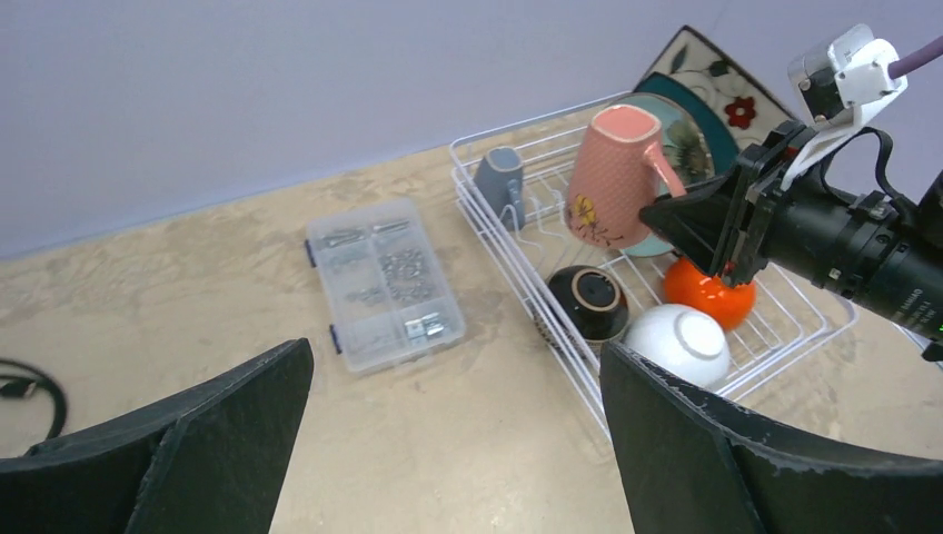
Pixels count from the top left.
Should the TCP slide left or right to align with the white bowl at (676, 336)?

right

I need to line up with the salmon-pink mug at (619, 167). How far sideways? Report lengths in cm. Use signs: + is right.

11.8

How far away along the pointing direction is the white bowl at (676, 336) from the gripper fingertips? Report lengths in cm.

20.3

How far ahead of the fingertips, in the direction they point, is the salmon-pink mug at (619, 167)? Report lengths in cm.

22.8

